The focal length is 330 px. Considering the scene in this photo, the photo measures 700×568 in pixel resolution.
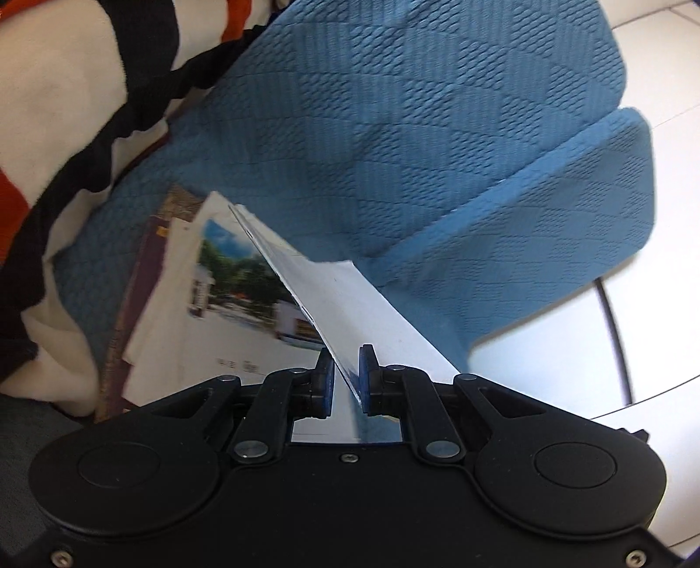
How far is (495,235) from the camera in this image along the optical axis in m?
0.46

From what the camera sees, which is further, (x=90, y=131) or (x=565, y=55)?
(x=565, y=55)

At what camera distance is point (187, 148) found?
12.82 inches

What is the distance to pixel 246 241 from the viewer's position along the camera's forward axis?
11.90 inches

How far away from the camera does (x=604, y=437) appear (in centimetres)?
5.1

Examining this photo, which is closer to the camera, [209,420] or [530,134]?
[209,420]

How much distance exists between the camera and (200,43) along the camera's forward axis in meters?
0.24

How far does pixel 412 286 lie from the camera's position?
21.72 inches

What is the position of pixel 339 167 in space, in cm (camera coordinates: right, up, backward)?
(-1.4, 14.6, -42.4)

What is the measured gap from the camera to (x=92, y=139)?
0.459 feet

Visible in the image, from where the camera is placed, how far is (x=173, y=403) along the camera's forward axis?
0.07m

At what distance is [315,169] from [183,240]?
8.93 inches

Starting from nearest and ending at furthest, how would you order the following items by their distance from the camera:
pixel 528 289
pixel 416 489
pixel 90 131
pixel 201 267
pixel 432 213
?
pixel 416 489, pixel 90 131, pixel 201 267, pixel 432 213, pixel 528 289

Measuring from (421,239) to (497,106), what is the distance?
225mm

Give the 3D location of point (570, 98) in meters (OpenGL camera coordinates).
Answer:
(0.294, 0.236, -0.311)

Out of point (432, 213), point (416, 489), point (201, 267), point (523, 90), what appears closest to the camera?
point (416, 489)

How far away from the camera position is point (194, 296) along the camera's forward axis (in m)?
0.24

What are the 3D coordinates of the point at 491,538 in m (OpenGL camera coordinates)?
(0.022, -0.041, -0.035)

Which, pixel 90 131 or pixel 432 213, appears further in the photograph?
pixel 432 213

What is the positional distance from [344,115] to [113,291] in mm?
318

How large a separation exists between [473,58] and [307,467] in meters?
0.41

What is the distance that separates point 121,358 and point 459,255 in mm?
463

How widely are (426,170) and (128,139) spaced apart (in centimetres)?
36.1
